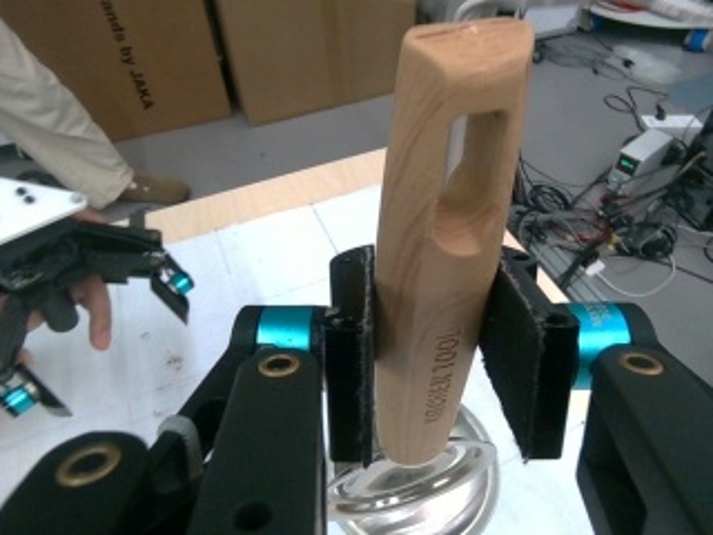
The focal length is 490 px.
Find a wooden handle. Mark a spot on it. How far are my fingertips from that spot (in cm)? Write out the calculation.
Where the fingertips would meet: at (416, 295), depth ~ 11.2 cm
Wooden handle: at (466, 61), depth ~ 6.6 cm
Ahead = object depth - fingertip depth = 6.6 - 11.2 = -4.6 cm
Right of the fingertips ~ 0.3 cm
Down from the fingertips ~ -3.4 cm
Total distance = sqrt(ahead**2 + right**2 + down**2) = sqrt((-4.6)**2 + 0.3**2 + (-3.4)**2) = 5.7 cm
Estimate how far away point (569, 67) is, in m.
2.183
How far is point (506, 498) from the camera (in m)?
0.398
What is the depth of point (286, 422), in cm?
5.8
